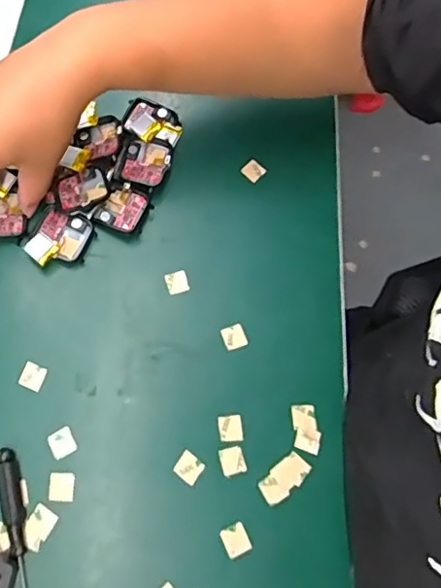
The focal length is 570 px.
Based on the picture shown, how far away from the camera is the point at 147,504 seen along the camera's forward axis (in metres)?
0.406

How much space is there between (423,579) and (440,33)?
0.939 ft

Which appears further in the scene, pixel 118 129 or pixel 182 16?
pixel 118 129

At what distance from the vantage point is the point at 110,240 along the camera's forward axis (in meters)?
0.435

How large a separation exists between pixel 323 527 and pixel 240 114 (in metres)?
0.302

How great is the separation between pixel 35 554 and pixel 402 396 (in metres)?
0.244

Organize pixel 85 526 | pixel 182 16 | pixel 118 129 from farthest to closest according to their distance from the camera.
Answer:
pixel 118 129 > pixel 85 526 > pixel 182 16

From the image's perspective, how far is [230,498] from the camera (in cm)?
41.4

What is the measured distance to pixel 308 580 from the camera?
40.9 centimetres

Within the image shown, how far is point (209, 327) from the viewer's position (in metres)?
0.436

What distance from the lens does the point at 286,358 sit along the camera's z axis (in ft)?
1.443

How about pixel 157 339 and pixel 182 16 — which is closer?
pixel 182 16

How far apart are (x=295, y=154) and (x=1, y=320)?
274 millimetres

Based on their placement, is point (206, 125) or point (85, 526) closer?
point (85, 526)

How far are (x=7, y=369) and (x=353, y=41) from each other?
1.087 ft

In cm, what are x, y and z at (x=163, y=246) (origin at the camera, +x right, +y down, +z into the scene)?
(-4.5, -3.9, 44.0)

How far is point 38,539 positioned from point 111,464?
0.201 ft

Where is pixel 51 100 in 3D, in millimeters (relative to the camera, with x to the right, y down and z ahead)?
(-108, -124, 339)

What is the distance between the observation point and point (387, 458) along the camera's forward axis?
37.5cm

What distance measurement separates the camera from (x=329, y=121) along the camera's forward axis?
0.480m

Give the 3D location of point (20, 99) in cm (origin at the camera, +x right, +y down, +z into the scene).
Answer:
(-12.8, -12.3, 33.4)

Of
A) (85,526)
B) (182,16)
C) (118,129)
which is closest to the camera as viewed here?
(182,16)

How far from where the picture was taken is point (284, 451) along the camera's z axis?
424 mm
